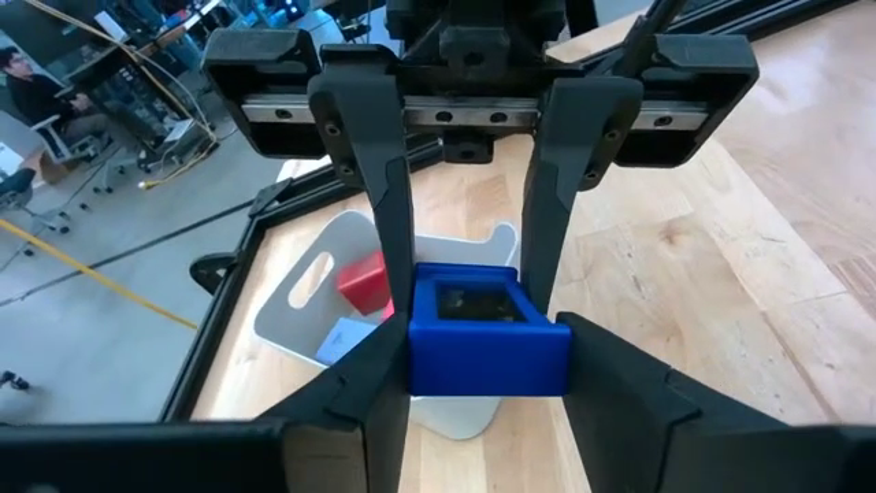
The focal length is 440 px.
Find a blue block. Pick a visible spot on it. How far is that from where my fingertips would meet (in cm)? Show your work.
Where the fingertips would meet: pixel (482, 328), depth ~ 11.0 cm
Blue block: pixel (487, 351), depth ~ 9.4 cm
Forward = object depth - fingertip depth = 9.4 - 11.0 = -1.6 cm
Right of the fingertips ~ 0.0 cm
Down from the fingertips ~ 0.2 cm
Total distance = sqrt(forward**2 + right**2 + down**2) = sqrt((-1.6)**2 + 0.0**2 + 0.2**2) = 1.6 cm
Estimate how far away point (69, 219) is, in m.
4.296
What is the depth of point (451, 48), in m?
0.145
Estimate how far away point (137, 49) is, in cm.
388.0
